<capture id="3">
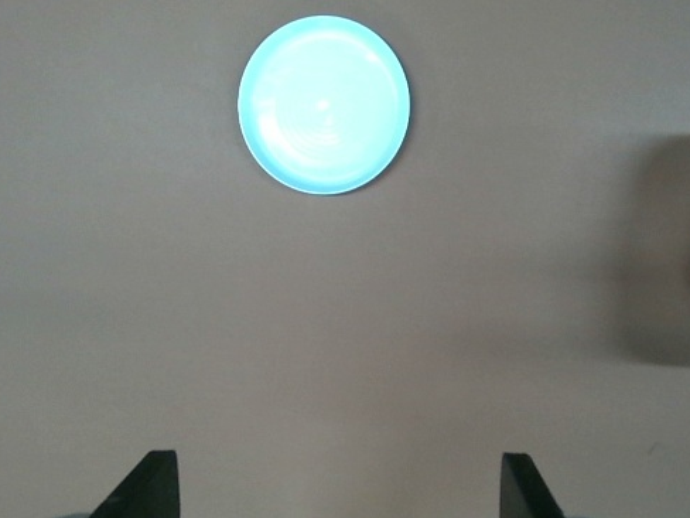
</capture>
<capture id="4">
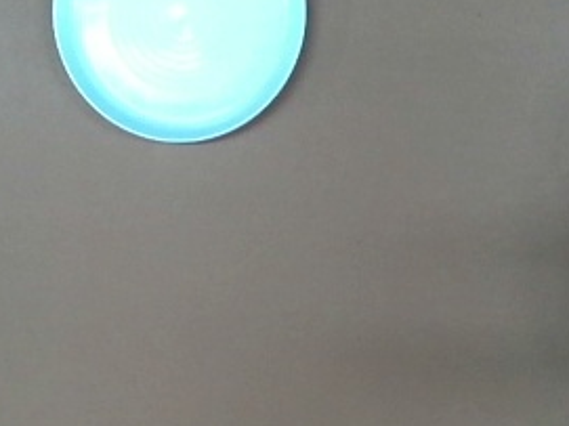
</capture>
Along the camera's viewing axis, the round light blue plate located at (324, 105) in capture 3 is 60.5 centimetres out.
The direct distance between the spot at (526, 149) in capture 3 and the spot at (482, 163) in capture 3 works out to 5.0 centimetres.
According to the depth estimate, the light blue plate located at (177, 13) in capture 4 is 60.9 centimetres from the camera.
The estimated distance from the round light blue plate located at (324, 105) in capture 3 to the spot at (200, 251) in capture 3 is 22.0 centimetres.
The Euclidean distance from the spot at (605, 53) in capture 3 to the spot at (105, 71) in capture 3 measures 54.9 centimetres.
